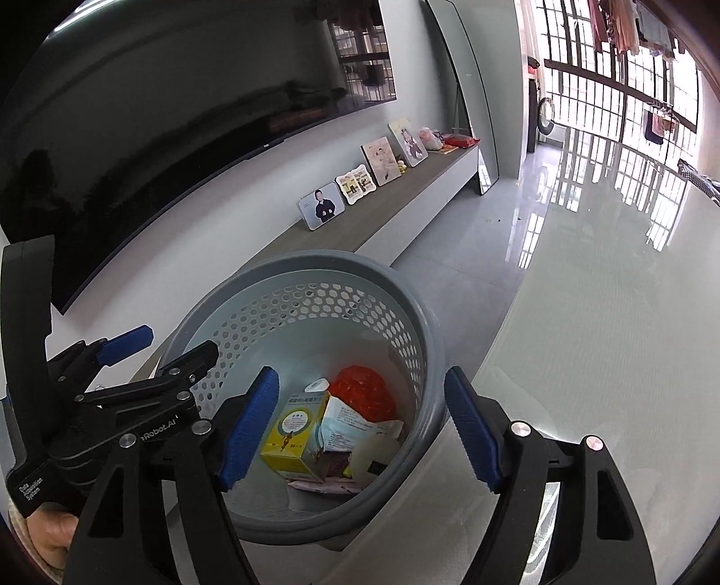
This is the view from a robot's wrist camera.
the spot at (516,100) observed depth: 134 centimeters
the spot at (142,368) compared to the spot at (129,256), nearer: The spot at (129,256)
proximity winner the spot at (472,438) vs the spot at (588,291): The spot at (472,438)
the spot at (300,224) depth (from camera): 98 centimeters
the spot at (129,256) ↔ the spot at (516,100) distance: 235 centimeters
